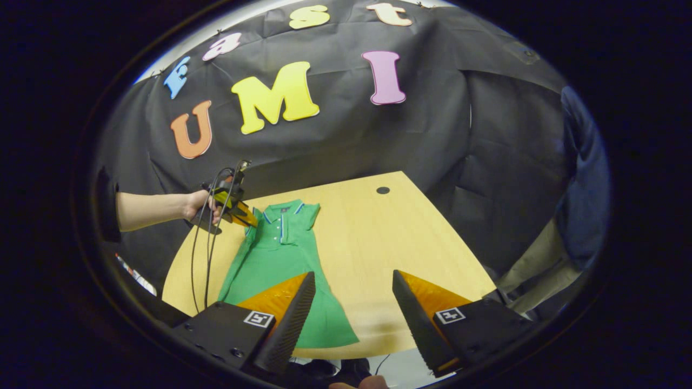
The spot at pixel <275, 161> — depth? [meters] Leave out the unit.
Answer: 0.69
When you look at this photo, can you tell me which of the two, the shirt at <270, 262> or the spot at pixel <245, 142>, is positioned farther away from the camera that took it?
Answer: spot at pixel <245, 142>
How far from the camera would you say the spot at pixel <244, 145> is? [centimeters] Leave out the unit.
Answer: 62
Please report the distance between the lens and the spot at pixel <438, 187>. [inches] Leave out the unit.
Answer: 33
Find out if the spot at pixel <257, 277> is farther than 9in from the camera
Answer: yes
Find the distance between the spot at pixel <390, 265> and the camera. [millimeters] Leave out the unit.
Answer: 387
